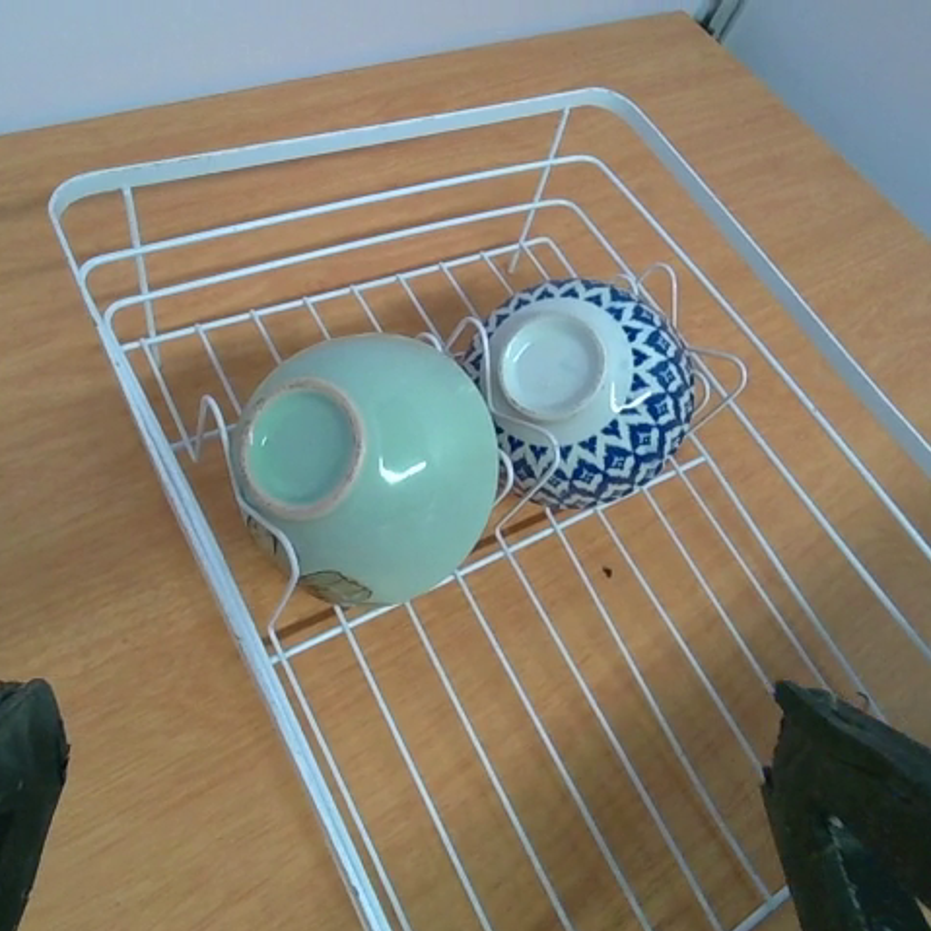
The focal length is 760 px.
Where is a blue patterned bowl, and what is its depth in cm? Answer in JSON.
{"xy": [593, 374], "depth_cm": 33.0}
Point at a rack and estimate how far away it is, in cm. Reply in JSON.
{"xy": [529, 747], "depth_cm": 34.2}
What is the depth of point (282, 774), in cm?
31.4
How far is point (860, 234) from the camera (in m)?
0.60
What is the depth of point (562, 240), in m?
0.52
